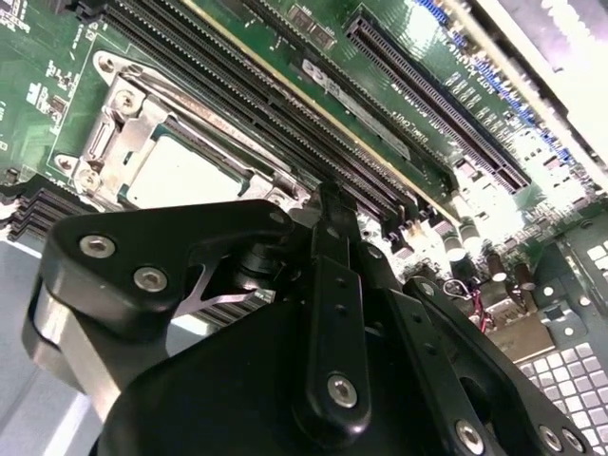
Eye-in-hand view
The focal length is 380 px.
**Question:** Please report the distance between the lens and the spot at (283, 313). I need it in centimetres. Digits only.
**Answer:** 8.6

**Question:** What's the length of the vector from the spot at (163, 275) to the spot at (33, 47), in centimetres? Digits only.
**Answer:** 11.8

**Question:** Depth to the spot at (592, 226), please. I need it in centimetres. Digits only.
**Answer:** 15.8

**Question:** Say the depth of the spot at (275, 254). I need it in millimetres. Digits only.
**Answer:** 110

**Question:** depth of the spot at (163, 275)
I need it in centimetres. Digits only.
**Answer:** 7.5

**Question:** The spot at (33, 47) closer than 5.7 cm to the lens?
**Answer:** no

